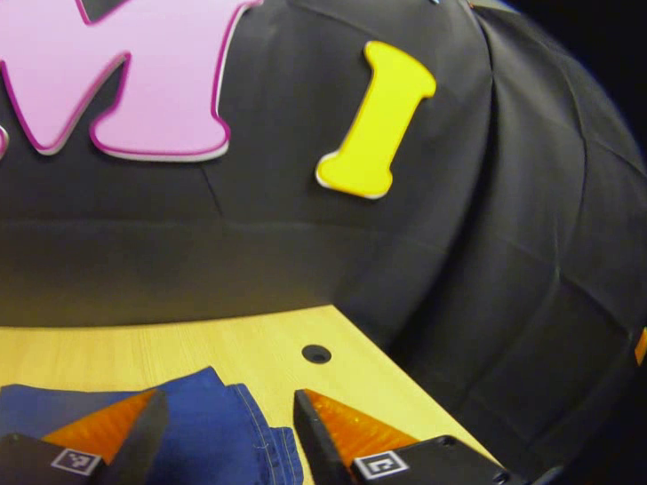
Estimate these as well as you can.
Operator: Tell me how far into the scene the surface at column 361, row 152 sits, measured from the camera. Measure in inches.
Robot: 17.0 inches.
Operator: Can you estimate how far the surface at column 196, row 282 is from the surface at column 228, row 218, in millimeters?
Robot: 142 millimeters or so.
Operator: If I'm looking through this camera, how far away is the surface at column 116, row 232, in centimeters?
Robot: Maybe 28.4 centimeters.
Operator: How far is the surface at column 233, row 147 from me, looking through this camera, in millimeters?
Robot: Depth: 315 millimeters.
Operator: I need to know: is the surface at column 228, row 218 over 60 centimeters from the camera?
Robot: No.
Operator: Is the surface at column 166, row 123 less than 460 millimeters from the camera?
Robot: Yes.
